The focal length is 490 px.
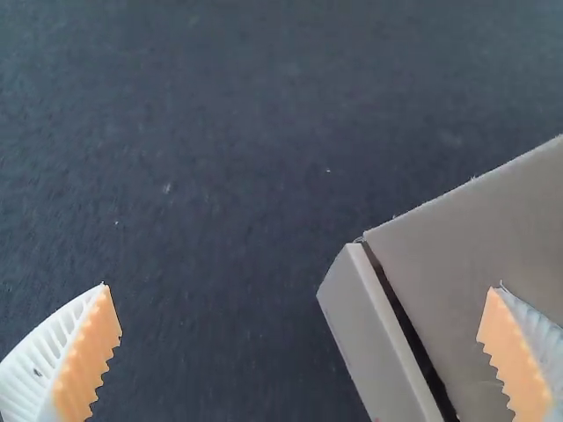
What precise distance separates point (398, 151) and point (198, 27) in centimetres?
17.0

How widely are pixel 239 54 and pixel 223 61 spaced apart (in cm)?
1.2

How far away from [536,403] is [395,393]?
3.90 inches

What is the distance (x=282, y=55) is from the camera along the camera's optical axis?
0.322 meters

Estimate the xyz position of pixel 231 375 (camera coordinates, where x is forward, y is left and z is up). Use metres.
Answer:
(0.239, 0.037, -0.081)

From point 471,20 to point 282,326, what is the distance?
0.999 ft

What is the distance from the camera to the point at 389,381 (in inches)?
7.27

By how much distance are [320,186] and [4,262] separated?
7.98 inches

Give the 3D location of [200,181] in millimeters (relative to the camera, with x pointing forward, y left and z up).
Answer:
(278, 60, 22)

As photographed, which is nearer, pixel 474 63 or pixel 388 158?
pixel 388 158

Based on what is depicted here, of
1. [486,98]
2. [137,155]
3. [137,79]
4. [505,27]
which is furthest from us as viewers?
[505,27]

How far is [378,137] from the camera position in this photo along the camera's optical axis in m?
0.306

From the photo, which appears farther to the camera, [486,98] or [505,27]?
[505,27]

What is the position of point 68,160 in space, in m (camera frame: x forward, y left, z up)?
(0.272, 0.149, 0.037)

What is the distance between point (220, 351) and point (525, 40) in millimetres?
364

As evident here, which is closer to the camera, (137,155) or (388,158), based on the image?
(137,155)

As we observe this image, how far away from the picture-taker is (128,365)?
0.764 ft

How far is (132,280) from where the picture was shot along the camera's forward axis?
0.251m

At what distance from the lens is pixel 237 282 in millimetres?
259

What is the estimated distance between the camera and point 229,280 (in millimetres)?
259

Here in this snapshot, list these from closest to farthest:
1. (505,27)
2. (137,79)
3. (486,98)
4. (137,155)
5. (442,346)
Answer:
(442,346) → (137,155) → (137,79) → (486,98) → (505,27)

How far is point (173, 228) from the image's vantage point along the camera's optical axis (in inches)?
10.44

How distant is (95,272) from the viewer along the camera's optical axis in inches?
9.80
